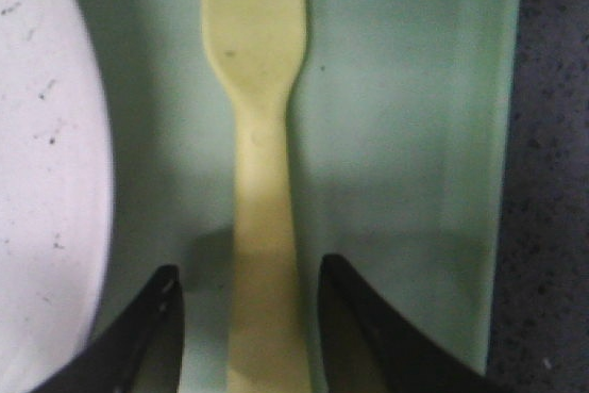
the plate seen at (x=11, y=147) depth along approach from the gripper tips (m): 0.024
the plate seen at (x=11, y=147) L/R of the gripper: left
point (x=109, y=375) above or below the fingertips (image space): below
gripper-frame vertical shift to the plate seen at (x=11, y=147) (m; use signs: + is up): 0.027
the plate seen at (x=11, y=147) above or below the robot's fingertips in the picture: above
